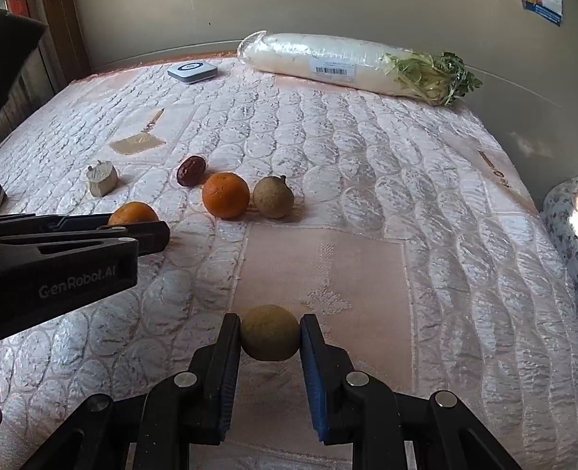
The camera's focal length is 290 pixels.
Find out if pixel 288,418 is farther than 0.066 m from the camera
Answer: Yes
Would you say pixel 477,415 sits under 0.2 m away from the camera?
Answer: Yes
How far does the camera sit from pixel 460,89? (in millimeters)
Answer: 305 mm or so.
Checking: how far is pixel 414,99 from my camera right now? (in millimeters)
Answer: It's roughly 342 mm from the lens.
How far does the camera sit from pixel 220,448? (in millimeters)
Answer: Close to 104 mm.
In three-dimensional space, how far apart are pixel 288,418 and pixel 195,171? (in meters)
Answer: That's roughly 0.184 m.
